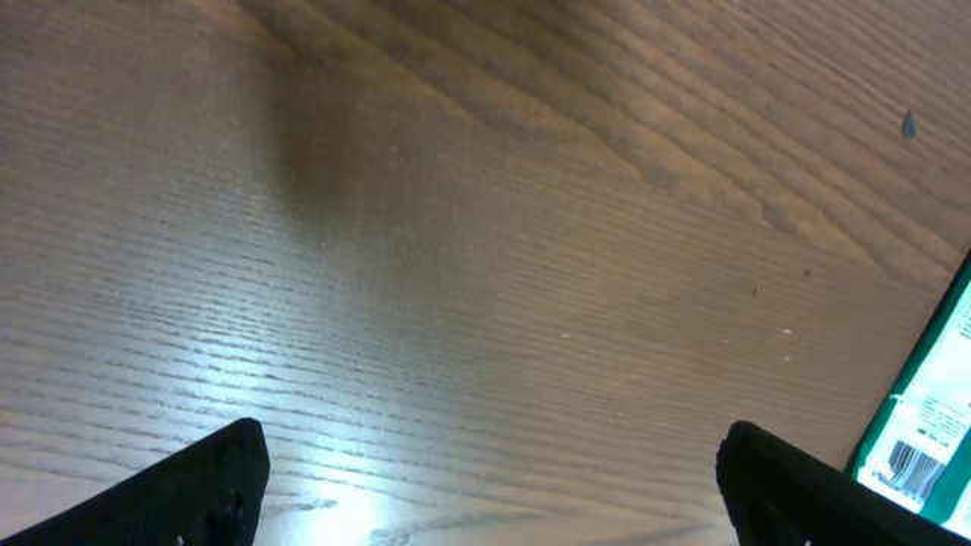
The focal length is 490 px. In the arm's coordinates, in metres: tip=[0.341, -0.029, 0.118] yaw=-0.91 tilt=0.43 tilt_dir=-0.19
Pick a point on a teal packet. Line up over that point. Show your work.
Teal packet: pixel (912, 454)
Spot straight below the gripper: (391, 300)
Error right in the image ≈ 0.333 m
Error up in the image ≈ -0.122 m
Image right, in the arm's axes = (cos(yaw), sin(yaw)) = (cos(-0.91), sin(-0.91)) = (0.614, -0.790)
Image up, in the arm's axes = (-sin(yaw), cos(yaw)) = (0.790, 0.614)
Move = error right × image right + error up × image up = 0.333 × (0.614, -0.790) + (-0.122) × (0.790, 0.614) = (0.108, -0.338) m
New position = tip + move = (0.341, -0.029) + (0.108, -0.338) = (0.449, -0.367) m
Length of the move = √(0.108² + (-0.338)²) = 0.355 m
Lined up before moving (within 0.02 m)? 0.355 ≥ 0.02, so no
